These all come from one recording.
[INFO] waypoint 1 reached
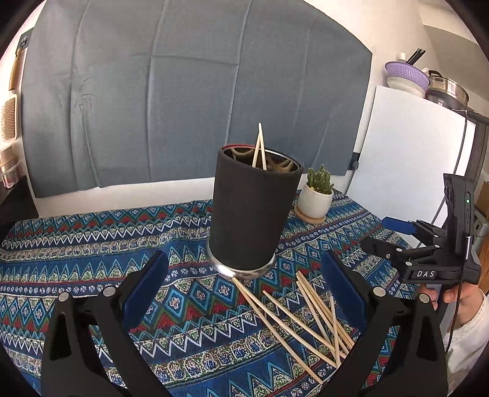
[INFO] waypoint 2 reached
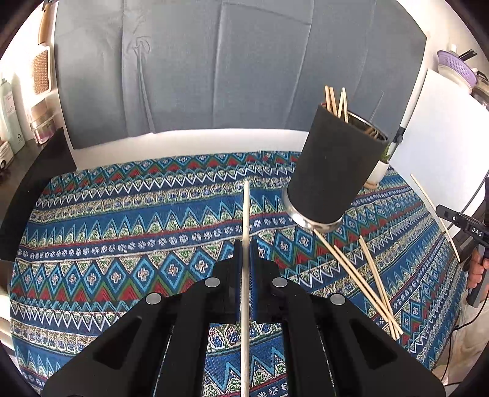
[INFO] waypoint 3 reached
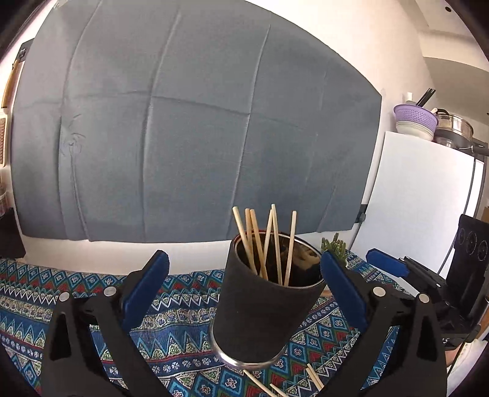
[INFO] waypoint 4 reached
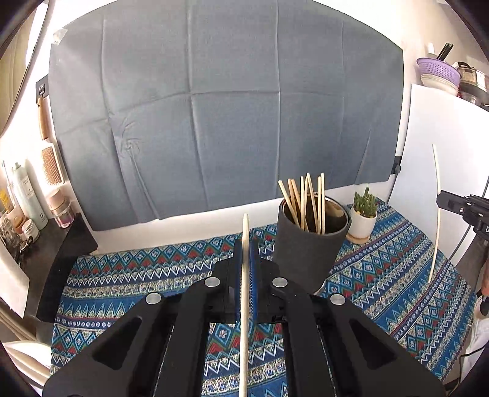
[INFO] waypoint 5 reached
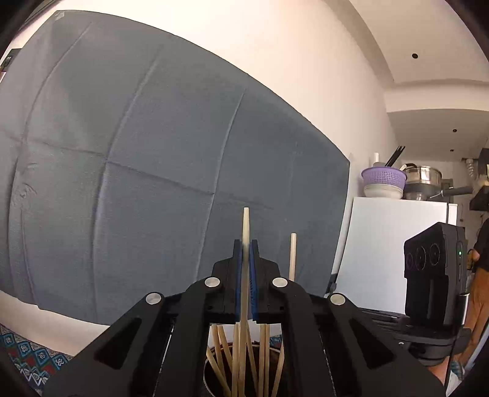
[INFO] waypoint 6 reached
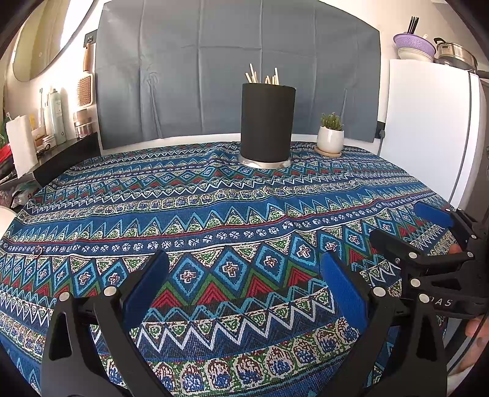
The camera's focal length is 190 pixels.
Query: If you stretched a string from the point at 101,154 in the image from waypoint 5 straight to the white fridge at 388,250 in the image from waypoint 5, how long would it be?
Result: 93.1 cm
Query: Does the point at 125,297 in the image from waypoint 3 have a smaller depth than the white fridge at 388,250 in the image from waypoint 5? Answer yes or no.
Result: yes
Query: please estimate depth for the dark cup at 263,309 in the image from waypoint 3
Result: 14.2 cm
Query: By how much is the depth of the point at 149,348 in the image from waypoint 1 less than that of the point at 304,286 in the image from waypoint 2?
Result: 6.9 cm
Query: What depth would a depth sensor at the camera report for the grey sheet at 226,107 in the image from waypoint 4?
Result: 38.6 cm
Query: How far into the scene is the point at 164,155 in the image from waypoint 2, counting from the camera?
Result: 44.3 cm
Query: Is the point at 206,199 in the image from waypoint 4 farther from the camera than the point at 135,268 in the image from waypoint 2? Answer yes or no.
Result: yes
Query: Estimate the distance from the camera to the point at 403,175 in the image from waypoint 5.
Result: 60.0 cm
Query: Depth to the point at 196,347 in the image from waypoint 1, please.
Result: 15.6 cm
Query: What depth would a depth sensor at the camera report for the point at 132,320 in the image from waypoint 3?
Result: 5.9 cm
